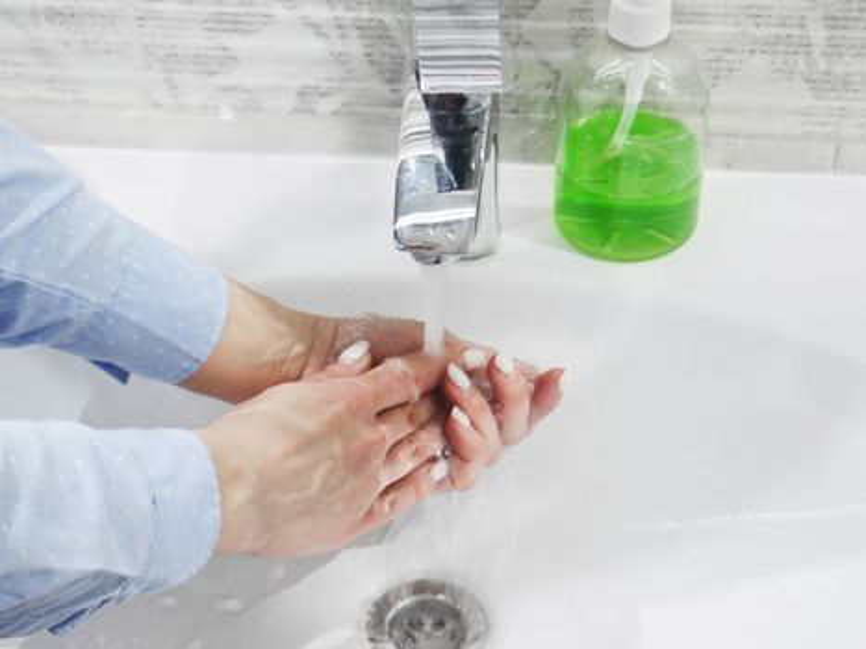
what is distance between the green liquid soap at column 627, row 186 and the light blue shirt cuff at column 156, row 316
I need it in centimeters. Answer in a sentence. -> The green liquid soap at column 627, row 186 and the light blue shirt cuff at column 156, row 316 sit about 31.4 centimeters from each other.
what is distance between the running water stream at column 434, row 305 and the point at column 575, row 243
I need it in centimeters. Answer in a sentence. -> The running water stream at column 434, row 305 and the point at column 575, row 243 sit about 12.1 centimeters from each other.
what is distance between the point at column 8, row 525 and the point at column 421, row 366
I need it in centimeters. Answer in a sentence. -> The point at column 8, row 525 and the point at column 421, row 366 sit about 34.1 centimeters from each other.
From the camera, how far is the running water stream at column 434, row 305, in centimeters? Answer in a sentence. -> The depth of the running water stream at column 434, row 305 is 133.2 centimeters.
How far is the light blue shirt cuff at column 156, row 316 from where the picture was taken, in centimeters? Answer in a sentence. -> Looking through the camera, the light blue shirt cuff at column 156, row 316 is about 128.8 centimeters away.
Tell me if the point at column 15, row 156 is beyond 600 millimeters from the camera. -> Yes
